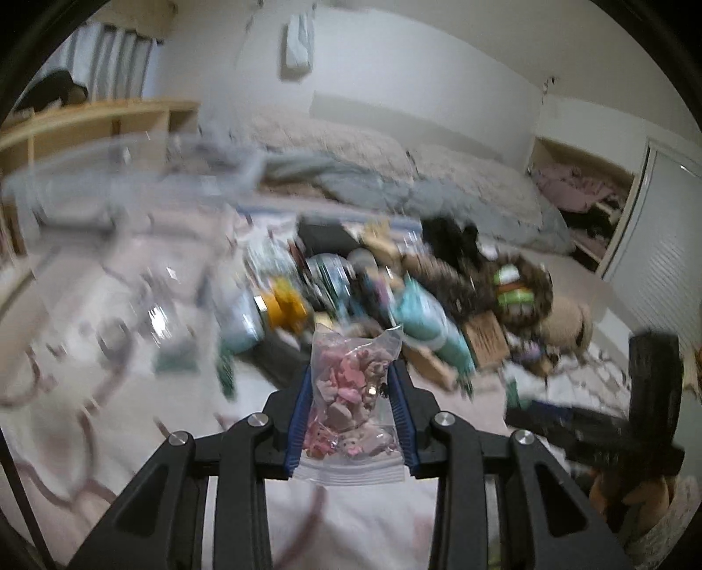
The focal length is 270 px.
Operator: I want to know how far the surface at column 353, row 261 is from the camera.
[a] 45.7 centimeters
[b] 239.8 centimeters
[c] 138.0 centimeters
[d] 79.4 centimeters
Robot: [a] 45.7 centimeters
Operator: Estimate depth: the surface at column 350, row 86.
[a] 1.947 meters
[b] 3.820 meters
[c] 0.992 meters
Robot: [c] 0.992 meters
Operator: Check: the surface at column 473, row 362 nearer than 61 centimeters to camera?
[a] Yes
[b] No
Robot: [a] Yes
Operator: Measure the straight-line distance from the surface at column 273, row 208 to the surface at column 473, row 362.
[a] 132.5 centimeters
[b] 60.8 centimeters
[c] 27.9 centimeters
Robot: [b] 60.8 centimeters
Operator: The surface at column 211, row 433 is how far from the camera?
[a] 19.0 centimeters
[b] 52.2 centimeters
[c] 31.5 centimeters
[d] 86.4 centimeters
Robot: [a] 19.0 centimeters
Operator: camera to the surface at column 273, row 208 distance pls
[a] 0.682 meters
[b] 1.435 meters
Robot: [a] 0.682 meters
